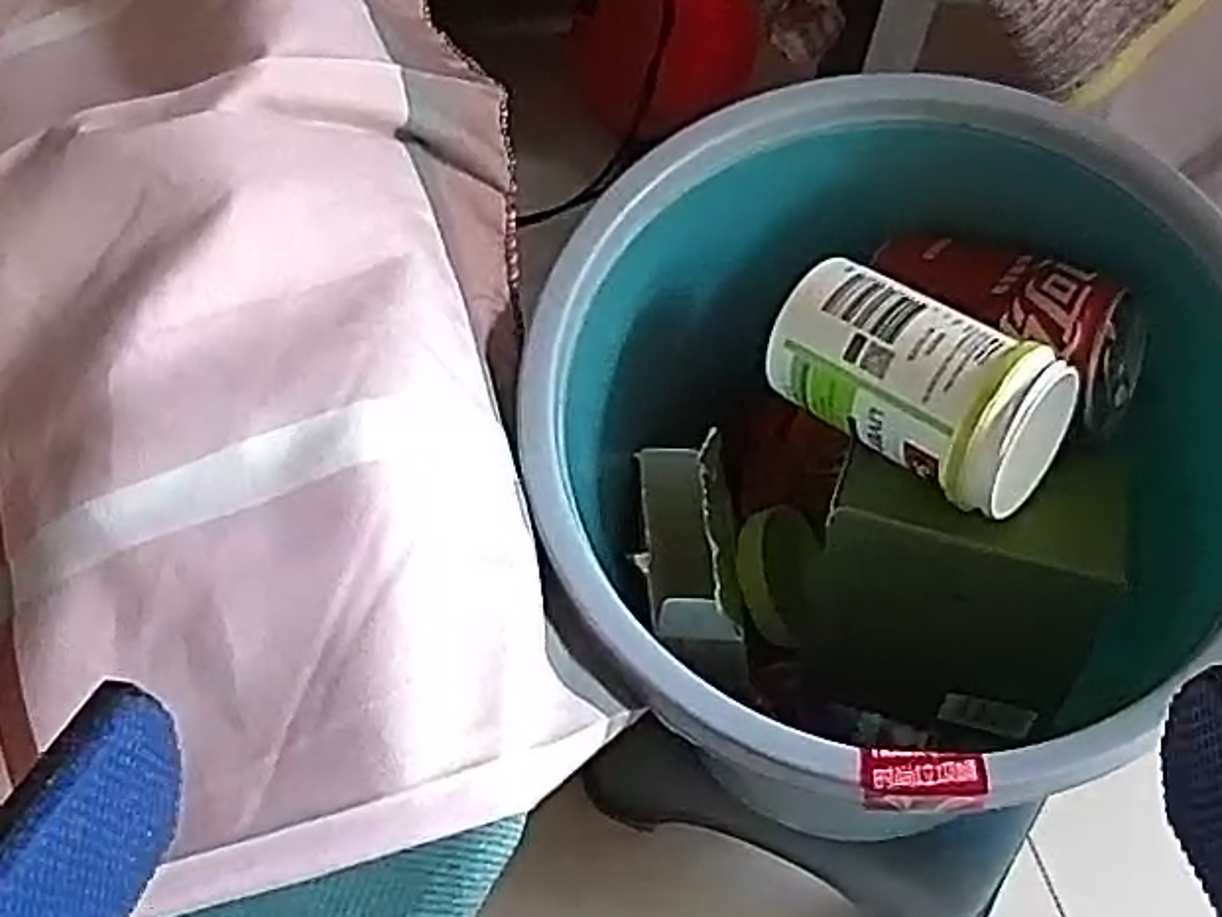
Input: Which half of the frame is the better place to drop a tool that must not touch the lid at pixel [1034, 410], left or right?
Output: left
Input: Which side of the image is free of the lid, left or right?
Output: left
